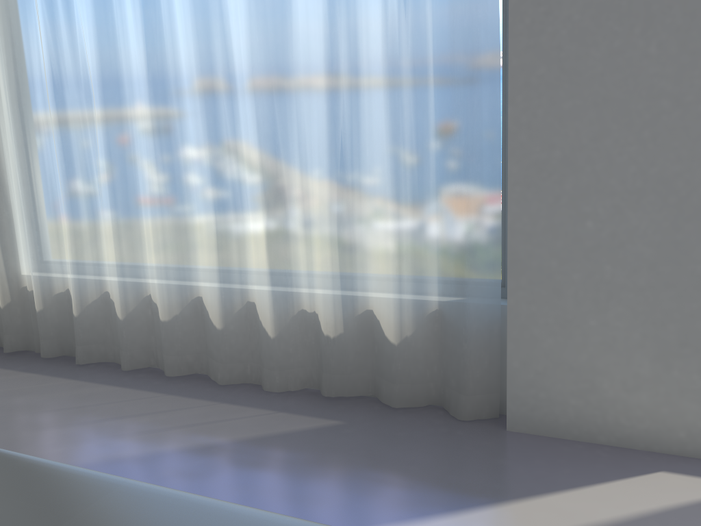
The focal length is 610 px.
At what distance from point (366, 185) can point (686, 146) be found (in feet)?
4.09

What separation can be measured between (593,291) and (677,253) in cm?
31

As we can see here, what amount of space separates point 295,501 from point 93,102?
92.5 inches

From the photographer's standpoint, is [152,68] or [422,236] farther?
[152,68]

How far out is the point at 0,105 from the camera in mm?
3520

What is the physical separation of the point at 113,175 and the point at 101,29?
73cm

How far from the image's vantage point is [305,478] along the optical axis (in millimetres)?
2229

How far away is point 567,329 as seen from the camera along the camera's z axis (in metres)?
2.35

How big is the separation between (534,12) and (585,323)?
1168 millimetres

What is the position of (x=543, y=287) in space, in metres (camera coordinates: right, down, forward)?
(0.75, 0.09, 2.36)

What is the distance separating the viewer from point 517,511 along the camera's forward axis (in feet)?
6.48

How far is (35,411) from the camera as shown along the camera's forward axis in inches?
115

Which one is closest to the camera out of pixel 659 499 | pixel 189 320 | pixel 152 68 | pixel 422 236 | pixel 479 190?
pixel 659 499

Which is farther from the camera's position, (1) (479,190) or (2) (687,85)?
(1) (479,190)

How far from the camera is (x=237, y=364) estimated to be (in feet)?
10.3

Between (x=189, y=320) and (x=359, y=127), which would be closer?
(x=359, y=127)

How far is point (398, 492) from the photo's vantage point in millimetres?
2115

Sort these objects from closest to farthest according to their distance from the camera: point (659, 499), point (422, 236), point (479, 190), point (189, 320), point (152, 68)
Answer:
point (659, 499)
point (479, 190)
point (422, 236)
point (152, 68)
point (189, 320)

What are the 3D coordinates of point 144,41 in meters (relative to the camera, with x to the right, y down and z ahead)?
(-1.00, -1.08, 2.95)

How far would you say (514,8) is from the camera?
87.4 inches

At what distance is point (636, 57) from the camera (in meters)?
2.09

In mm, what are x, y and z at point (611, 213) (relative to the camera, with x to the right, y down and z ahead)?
(953, -181, 2215)

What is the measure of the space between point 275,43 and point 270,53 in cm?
5
